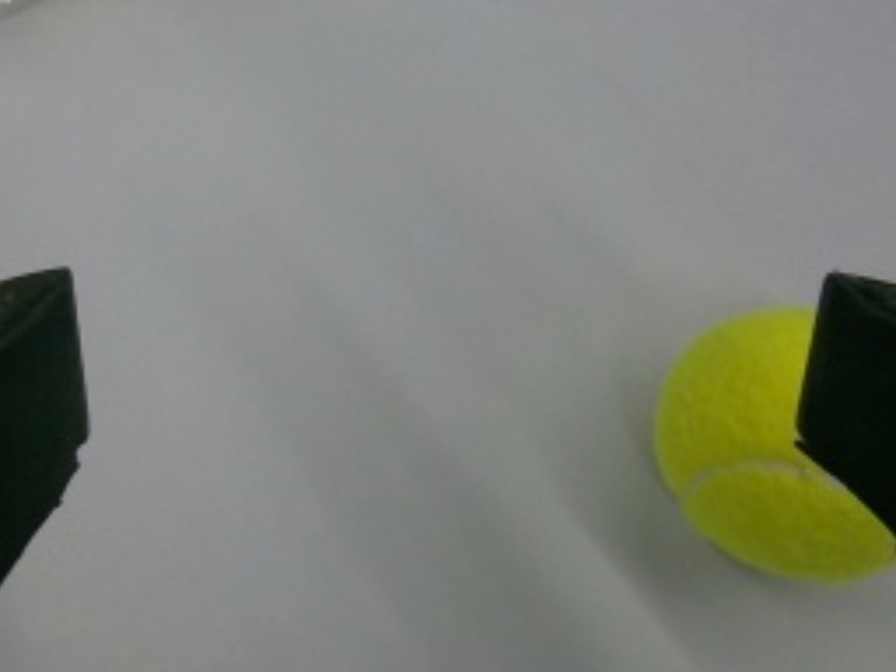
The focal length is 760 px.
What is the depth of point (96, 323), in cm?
24.2
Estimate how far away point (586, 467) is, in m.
0.222
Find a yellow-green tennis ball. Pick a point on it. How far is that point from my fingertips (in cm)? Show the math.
Where the fingertips would meet: pixel (436, 295), depth: about 11.2 cm
Yellow-green tennis ball: pixel (761, 502), depth: about 16.9 cm
Ahead = object depth - fingertip depth = 16.9 - 11.2 = 5.7 cm
Right of the fingertips: about 7.7 cm
Down from the fingertips: about 5.0 cm
Straight-line distance = sqrt(ahead^2 + right^2 + down^2) = sqrt(5.7^2 + 7.7^2 + 5.0^2) = 10.8 cm
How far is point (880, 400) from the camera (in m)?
0.081
